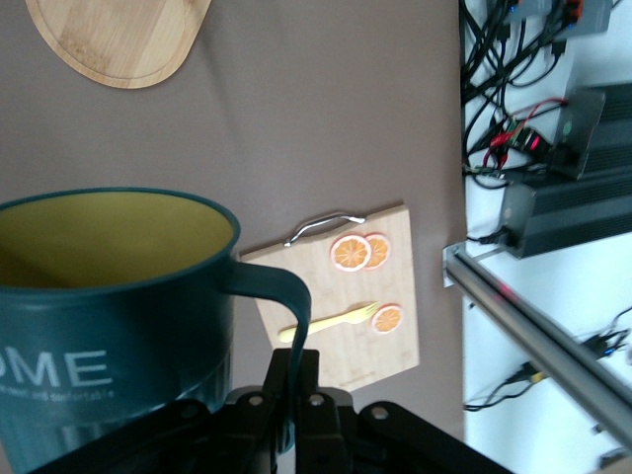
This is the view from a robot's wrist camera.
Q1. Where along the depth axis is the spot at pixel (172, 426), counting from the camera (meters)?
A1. Around 0.10 meters

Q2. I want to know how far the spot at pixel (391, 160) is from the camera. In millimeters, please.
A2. Around 506 millimeters

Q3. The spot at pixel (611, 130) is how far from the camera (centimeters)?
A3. Around 53 centimeters

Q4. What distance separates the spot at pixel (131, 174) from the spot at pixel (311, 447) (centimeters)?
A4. Around 41 centimeters

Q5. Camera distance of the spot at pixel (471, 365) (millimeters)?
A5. Around 789 millimeters

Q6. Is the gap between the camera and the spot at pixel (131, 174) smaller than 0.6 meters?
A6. Yes

